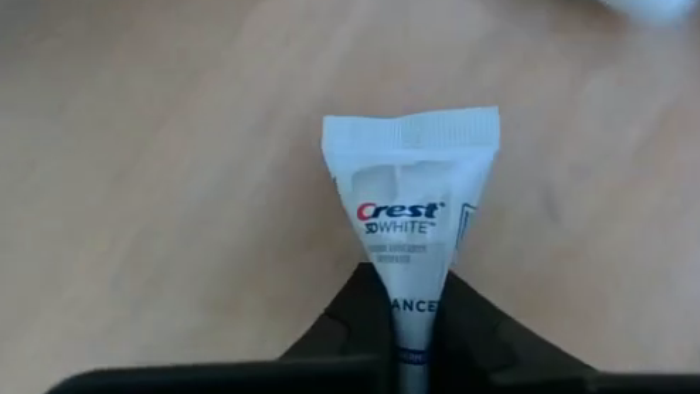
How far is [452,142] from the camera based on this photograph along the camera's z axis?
3.62 inches

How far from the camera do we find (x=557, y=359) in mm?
61

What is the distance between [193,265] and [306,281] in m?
0.028

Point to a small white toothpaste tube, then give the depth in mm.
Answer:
(407, 203), 88 mm

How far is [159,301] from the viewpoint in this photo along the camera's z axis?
11.5cm

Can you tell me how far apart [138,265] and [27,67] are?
5.4 cm

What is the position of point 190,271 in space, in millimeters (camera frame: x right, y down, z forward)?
(-39, 18, 114)

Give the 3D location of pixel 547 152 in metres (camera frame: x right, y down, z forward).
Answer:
(0.050, -0.011, 0.114)

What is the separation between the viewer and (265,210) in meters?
0.114

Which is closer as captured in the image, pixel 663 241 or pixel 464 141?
pixel 464 141

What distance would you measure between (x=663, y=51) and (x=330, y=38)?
0.275 feet

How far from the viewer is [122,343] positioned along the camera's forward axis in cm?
11.5

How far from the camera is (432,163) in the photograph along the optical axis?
9.1 cm

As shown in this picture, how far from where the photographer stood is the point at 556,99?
0.113m

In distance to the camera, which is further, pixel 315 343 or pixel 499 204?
pixel 499 204

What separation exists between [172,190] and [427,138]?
63 millimetres

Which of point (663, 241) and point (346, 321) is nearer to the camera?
point (346, 321)

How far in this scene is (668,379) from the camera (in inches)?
1.40
